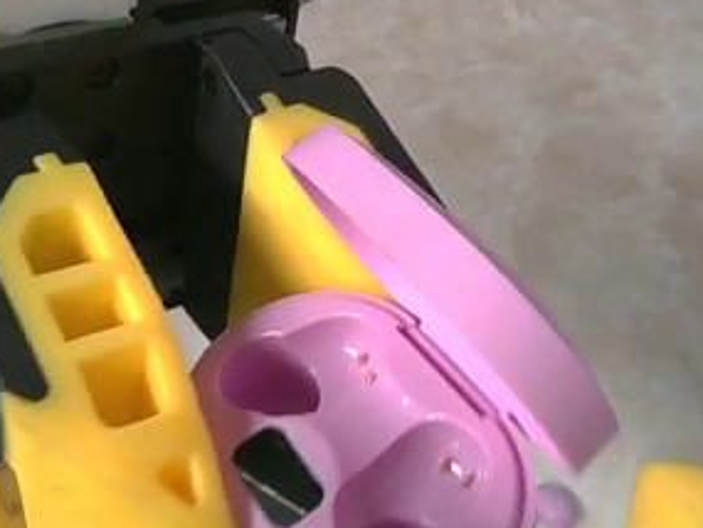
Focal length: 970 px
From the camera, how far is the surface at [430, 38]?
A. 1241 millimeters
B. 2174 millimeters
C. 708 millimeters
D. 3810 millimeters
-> C. 708 millimeters
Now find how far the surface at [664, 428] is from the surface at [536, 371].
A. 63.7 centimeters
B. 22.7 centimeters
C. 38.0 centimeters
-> C. 38.0 centimeters
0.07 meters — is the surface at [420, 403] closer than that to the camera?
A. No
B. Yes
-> A. No
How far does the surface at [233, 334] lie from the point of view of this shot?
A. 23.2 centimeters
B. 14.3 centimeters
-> B. 14.3 centimeters
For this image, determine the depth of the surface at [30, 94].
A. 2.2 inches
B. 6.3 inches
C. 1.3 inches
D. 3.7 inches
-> B. 6.3 inches
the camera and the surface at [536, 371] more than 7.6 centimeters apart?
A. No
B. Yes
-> B. Yes
